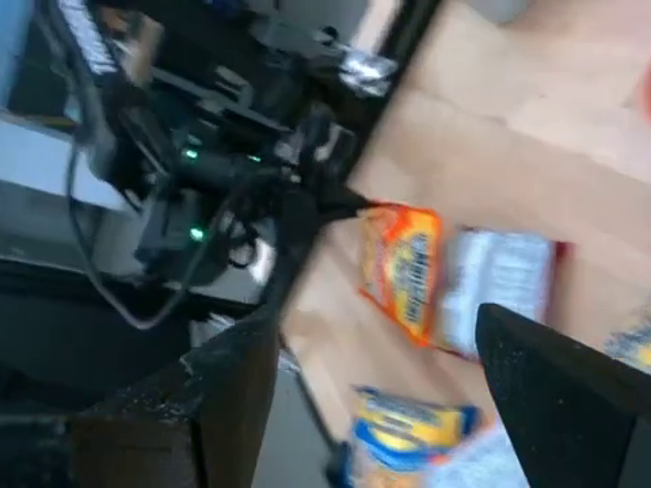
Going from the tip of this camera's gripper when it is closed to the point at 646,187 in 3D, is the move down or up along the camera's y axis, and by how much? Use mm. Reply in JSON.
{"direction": "up", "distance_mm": 61}

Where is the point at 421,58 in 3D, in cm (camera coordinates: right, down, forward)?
(12.7, -24.6, 58.1)

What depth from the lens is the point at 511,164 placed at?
425 millimetres

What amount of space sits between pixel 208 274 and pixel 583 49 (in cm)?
39.3

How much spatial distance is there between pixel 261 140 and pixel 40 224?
3.01m

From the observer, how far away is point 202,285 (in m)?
0.39

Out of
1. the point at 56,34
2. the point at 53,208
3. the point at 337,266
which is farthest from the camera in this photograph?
the point at 53,208

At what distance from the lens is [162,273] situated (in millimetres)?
377

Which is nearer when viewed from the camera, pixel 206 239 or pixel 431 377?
pixel 206 239

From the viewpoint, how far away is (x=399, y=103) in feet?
1.96

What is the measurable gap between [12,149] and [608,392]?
528.4 centimetres

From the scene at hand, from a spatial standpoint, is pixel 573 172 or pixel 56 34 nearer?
pixel 573 172

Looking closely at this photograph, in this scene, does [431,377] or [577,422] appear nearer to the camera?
[577,422]

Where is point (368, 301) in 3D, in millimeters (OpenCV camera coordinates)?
(54, 73, 553)

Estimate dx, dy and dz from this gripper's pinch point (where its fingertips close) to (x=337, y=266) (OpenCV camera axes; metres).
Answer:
(0.004, 0.013, 0.519)

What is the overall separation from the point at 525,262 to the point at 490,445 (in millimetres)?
146

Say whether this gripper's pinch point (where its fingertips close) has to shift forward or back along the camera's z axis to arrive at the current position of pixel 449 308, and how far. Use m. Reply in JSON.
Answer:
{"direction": "forward", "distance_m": 0.274}

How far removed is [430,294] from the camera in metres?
0.42

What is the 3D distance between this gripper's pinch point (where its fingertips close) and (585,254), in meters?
0.31

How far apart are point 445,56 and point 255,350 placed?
55.2 cm

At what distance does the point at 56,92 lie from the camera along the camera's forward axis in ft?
13.20

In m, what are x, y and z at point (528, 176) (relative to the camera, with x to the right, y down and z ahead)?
(0.190, -0.063, 0.407)

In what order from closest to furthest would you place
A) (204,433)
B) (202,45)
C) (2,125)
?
(204,433), (202,45), (2,125)

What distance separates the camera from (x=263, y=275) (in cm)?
77.2

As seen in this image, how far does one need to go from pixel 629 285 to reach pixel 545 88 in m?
0.21

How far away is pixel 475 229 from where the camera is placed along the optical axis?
405 millimetres

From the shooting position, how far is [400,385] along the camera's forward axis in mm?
474
